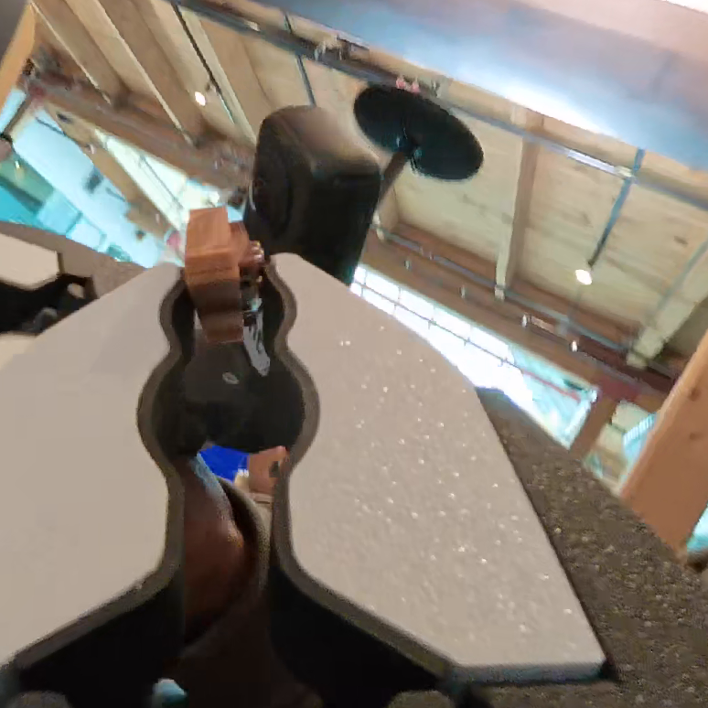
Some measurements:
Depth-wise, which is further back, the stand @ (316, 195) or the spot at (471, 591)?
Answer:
stand @ (316, 195)
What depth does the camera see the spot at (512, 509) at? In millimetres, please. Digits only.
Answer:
82
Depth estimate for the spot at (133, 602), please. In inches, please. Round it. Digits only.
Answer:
3
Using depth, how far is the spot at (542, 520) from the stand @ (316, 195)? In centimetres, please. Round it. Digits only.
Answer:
14
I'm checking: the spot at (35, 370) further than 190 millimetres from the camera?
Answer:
no
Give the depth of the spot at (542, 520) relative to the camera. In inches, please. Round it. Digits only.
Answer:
3
